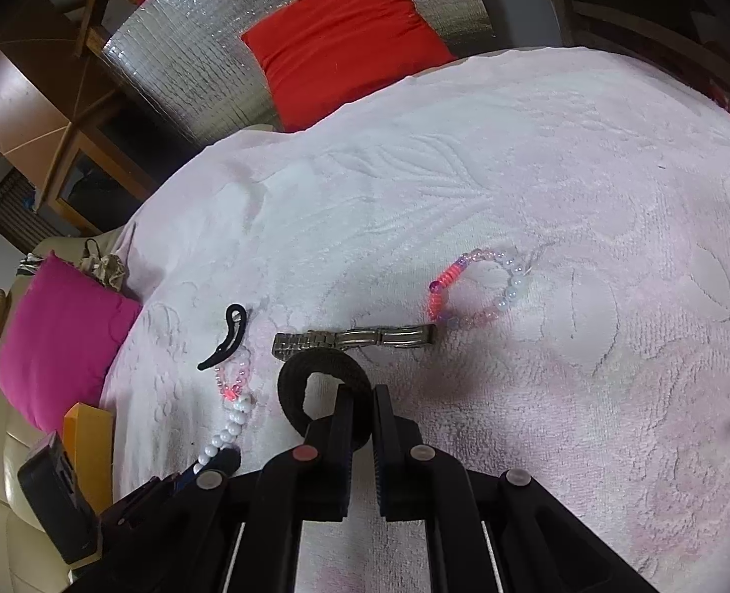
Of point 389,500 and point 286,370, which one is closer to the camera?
point 389,500

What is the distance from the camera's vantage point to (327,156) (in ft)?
1.180

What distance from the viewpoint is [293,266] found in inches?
10.47

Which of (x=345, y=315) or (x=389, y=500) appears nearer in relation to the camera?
(x=389, y=500)

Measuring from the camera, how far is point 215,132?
32.65 inches

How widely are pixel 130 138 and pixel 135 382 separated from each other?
0.812 m

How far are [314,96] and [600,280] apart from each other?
63.6 centimetres

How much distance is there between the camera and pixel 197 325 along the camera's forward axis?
0.310 m

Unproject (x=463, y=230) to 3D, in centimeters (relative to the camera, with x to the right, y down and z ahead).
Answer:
(6.5, -4.4, 19.4)

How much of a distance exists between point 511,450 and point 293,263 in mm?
224

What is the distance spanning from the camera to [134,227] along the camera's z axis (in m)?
0.558

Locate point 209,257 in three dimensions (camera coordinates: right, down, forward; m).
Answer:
(-0.221, -0.057, 0.398)

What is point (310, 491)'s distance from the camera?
0.213 ft

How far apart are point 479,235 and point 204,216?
0.457 metres

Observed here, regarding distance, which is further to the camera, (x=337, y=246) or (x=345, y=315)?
(x=337, y=246)

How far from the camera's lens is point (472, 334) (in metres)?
0.157

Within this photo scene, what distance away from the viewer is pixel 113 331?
18.03 inches
